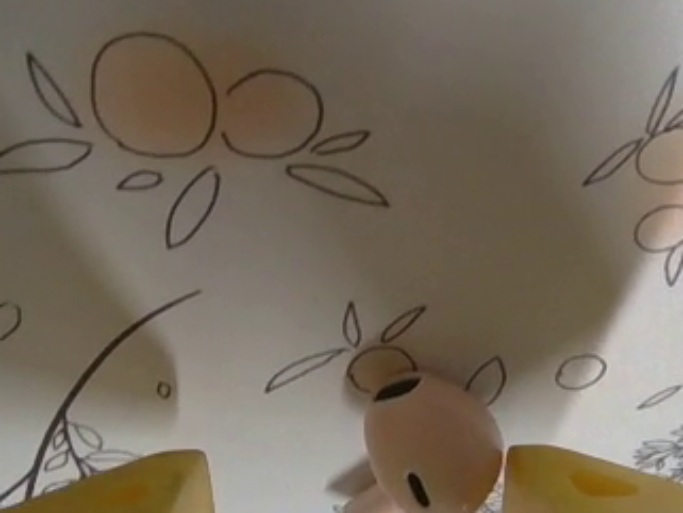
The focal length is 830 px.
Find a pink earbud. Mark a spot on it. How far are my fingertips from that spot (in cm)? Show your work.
Where the fingertips would meet: at (359, 484), depth ≈ 9.3 cm
Pink earbud: at (435, 443), depth ≈ 8.9 cm
Forward = object depth - fingertip depth = 8.9 - 9.3 = -0.4 cm
Right of the fingertips ≈ 0.8 cm
Down from the fingertips ≈ -0.6 cm
Distance = √(forward² + right² + down²) = √((-0.4)² + 0.8² + (-0.6)²) = 1.1 cm
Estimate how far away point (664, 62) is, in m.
0.069
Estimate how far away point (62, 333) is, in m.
0.090
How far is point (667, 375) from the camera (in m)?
0.095
